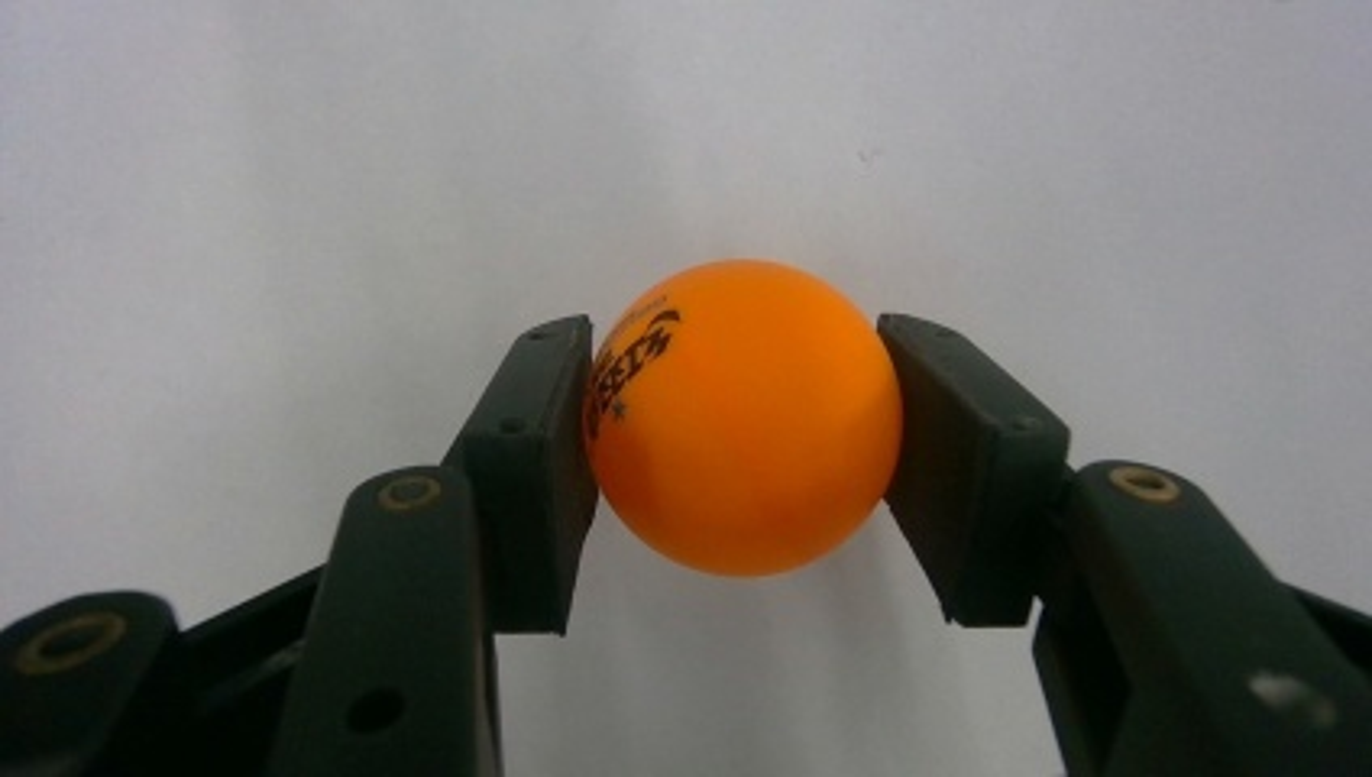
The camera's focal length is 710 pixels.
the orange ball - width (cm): 3.9
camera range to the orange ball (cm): 8.0
